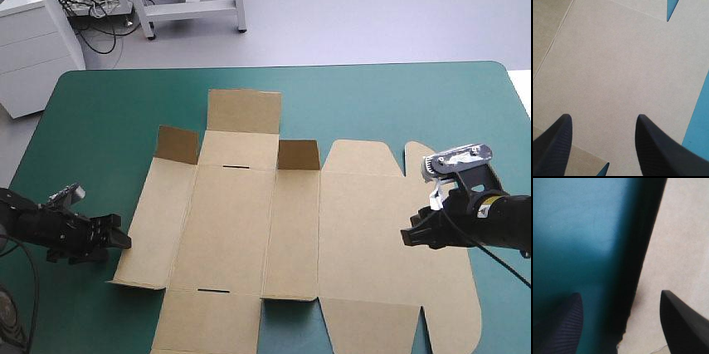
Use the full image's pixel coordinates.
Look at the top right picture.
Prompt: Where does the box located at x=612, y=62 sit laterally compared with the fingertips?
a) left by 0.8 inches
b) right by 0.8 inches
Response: b

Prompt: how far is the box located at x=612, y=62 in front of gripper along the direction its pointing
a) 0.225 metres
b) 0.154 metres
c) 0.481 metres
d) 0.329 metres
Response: a

